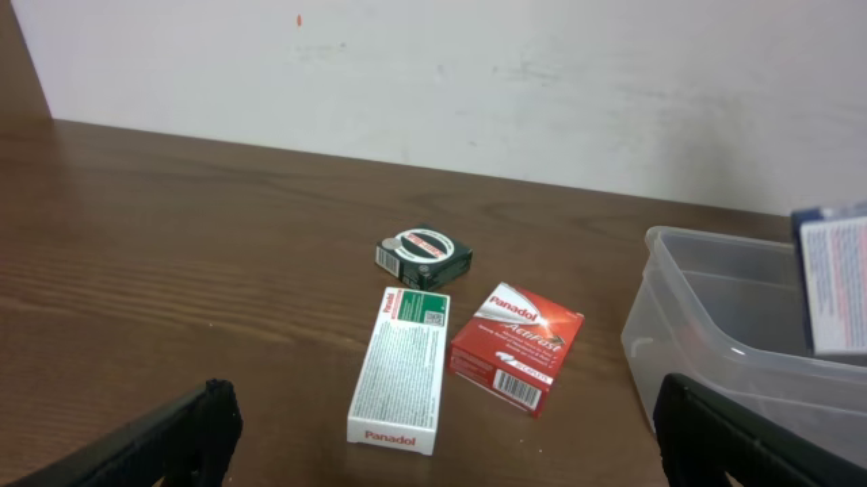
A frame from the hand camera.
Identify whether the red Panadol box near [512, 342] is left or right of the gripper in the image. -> right
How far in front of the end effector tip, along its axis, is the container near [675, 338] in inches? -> 5.7in
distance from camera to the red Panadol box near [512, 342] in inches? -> 11.8in
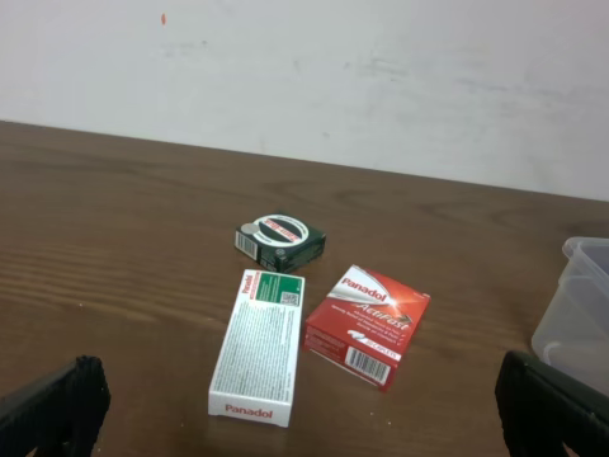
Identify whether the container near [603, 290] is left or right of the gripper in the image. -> right
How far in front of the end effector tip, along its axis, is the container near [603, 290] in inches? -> 5.5in
